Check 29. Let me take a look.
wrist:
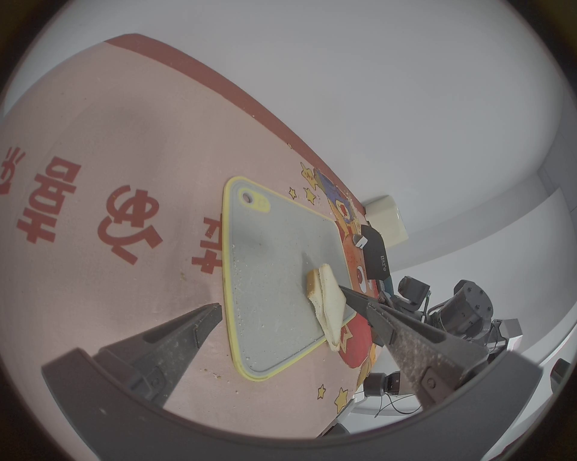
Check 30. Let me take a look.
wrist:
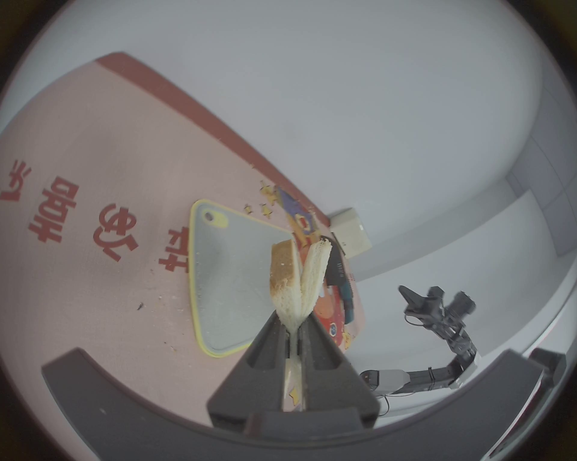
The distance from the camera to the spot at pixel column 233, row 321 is nineteen centimetres.
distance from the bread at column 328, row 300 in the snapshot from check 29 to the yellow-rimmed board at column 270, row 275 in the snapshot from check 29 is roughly eight centimetres
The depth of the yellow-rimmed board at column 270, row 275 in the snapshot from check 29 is fifteen centimetres.
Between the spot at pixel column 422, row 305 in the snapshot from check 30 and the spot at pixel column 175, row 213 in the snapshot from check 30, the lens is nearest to the spot at pixel column 175, row 213 in the snapshot from check 30.
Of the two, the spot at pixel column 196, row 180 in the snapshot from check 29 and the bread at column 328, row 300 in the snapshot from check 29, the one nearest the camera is the spot at pixel column 196, row 180 in the snapshot from check 29.
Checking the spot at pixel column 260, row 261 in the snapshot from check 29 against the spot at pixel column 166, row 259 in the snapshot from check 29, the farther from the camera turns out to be the spot at pixel column 260, row 261 in the snapshot from check 29.
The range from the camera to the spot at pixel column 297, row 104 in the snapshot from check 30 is thirty-six centimetres.
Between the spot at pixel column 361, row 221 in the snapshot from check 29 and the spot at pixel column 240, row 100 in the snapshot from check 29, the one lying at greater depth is the spot at pixel column 361, row 221 in the snapshot from check 29.
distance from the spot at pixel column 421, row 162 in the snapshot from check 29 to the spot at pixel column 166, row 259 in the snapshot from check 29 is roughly eighty-three centimetres
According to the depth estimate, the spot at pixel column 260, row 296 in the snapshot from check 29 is fourteen centimetres from the camera.
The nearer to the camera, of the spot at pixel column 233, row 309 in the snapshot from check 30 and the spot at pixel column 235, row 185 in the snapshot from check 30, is the spot at pixel column 233, row 309 in the snapshot from check 30.
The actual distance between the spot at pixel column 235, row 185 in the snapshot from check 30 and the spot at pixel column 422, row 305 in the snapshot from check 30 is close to fifty-four centimetres.
